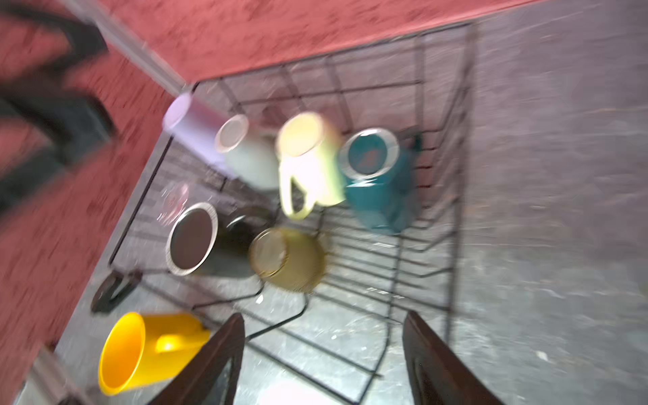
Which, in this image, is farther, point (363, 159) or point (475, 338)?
point (475, 338)

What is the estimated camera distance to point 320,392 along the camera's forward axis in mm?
270

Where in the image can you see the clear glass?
[173,200]

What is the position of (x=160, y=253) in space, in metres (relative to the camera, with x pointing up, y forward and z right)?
(-0.109, 0.476, -0.334)

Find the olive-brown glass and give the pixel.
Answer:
[287, 260]

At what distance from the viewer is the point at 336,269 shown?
1.030ft

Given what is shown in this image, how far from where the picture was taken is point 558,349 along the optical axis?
20.6 centimetres

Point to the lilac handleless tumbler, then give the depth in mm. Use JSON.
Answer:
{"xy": [192, 126], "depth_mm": 332}

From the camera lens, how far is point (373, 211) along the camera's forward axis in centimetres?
21.7

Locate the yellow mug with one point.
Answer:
[140, 354]

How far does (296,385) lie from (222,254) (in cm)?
17.9

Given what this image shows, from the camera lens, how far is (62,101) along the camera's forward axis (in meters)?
0.064

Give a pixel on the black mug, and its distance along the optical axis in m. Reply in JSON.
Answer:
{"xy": [192, 239], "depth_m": 0.272}

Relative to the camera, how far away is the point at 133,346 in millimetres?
325

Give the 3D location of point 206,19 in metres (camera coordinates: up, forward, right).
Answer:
(0.381, 0.517, -0.259)

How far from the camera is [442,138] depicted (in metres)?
0.318

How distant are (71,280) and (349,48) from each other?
84.5 cm

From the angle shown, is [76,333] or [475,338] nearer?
[475,338]

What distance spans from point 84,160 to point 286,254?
0.600 ft

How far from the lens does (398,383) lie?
0.797ft

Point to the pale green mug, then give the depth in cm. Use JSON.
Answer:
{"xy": [308, 158], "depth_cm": 24.0}

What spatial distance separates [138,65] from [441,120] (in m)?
0.822

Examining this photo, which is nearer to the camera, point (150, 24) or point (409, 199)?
point (409, 199)
